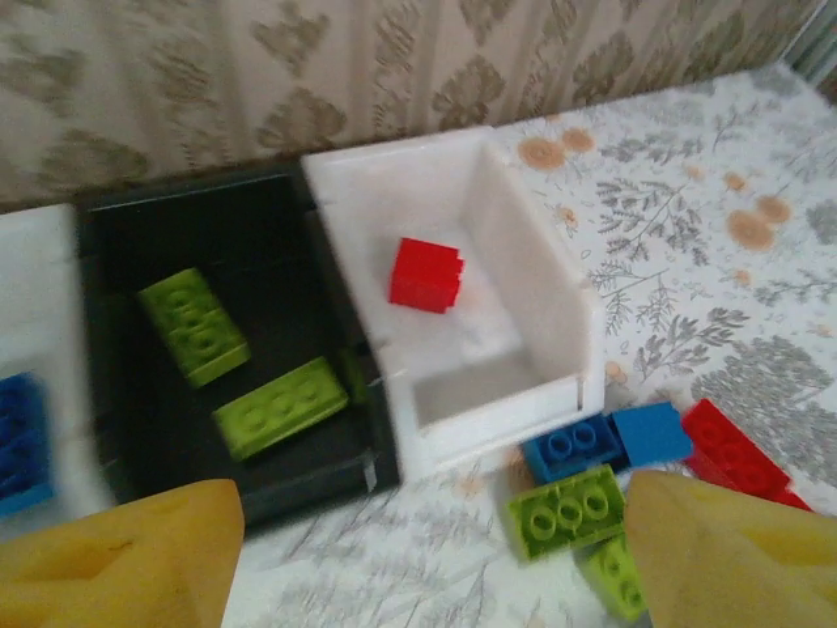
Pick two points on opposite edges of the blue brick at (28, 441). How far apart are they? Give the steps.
Actual span ≈ 6.6 cm
Opposite edges: (28, 374), (28, 508)
Span in the image = 508 − 374 = 134 px
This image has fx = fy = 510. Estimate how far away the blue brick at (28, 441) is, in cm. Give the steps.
Depth = focal length × actual span ÷ span in the image = 510 × 6.6 ÷ 134 = 25.1 cm
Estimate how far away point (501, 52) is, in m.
0.397
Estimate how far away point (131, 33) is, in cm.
27.7
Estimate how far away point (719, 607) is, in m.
0.065
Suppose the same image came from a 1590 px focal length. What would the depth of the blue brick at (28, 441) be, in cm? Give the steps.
Depth = focal length × actual span ÷ span in the image = 1590 × 6.6 ÷ 134 = 78.3 cm
